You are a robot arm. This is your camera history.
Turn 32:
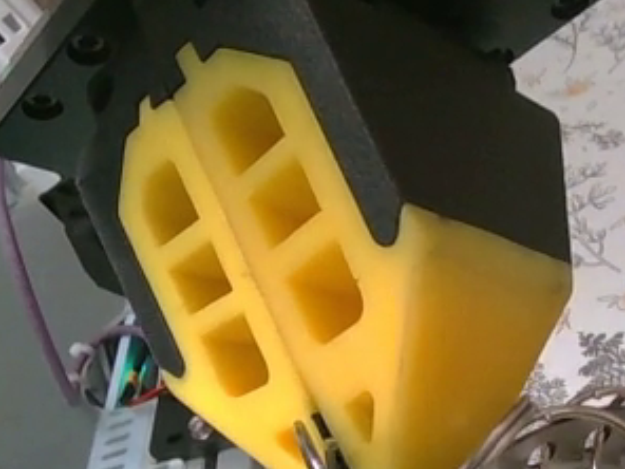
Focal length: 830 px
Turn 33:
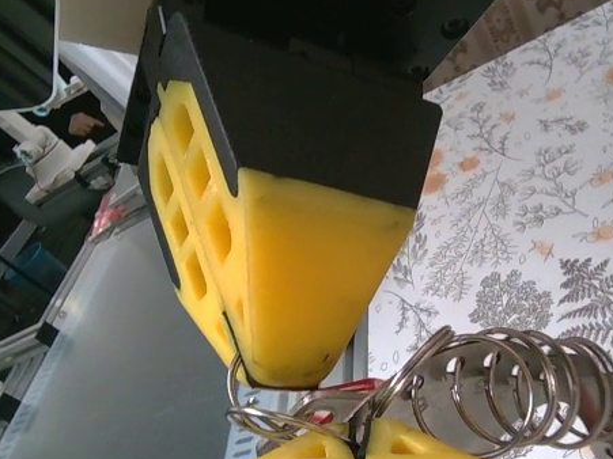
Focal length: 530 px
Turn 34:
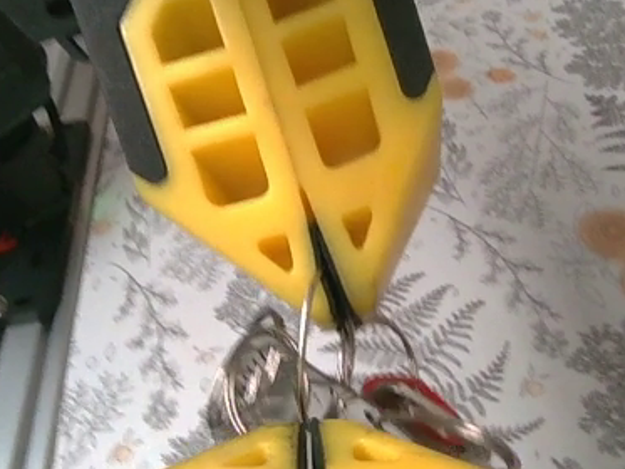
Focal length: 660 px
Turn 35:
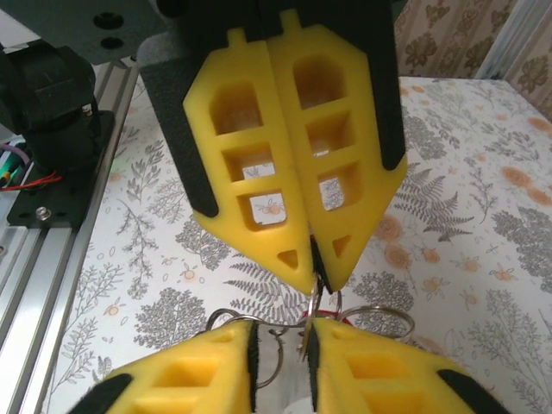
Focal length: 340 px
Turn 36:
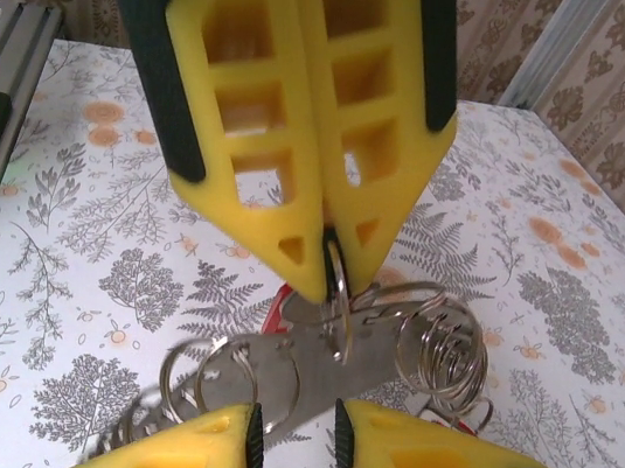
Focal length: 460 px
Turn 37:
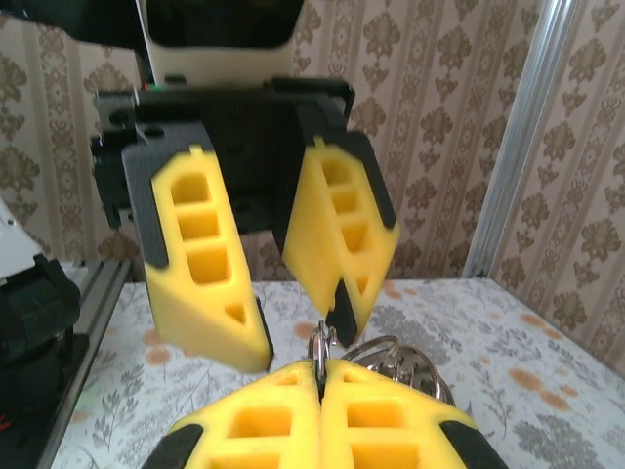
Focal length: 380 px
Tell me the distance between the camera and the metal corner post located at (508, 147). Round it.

77 cm

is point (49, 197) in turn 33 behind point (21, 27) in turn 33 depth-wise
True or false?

True

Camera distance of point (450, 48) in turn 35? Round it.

70 cm

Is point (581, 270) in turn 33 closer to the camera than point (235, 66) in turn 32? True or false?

False

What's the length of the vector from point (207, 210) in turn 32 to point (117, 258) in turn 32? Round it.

2 cm

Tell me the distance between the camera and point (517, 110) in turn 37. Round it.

74 cm

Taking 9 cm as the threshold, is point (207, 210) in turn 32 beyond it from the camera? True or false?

True

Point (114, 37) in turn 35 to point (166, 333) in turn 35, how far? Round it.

26 cm

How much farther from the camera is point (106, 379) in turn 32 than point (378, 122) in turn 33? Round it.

43 cm

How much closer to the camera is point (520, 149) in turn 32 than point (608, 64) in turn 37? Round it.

49 cm

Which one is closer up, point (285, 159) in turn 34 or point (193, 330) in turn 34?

Point (285, 159) in turn 34

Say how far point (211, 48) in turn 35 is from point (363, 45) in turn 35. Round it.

3 cm

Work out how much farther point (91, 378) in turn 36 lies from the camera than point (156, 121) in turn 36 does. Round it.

21 cm

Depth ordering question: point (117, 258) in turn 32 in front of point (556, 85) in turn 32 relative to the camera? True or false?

True

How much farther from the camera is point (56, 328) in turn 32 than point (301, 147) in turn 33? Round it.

52 cm

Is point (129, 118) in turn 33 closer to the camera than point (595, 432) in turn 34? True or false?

True

